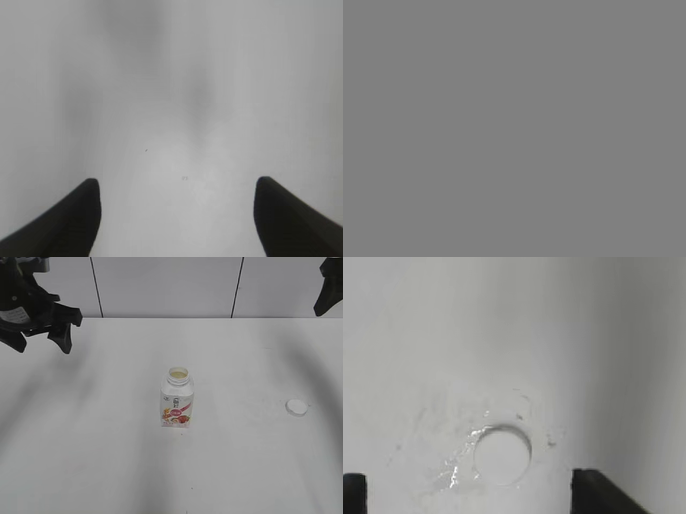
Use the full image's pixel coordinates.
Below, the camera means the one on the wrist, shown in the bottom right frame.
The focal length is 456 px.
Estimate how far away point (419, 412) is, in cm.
32.5
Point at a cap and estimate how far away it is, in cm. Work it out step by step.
Pixel: (503, 455)
Endpoints: (502, 423), (502, 485)
Size in the image = 485 − 423 = 62 px
True size ≈ 4.4 cm
Depth = focal length × true size ÷ size in the image = 456 × 4.4 ÷ 62 = 32.4 cm
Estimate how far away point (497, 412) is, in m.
0.317
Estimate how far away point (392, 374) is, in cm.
32.3
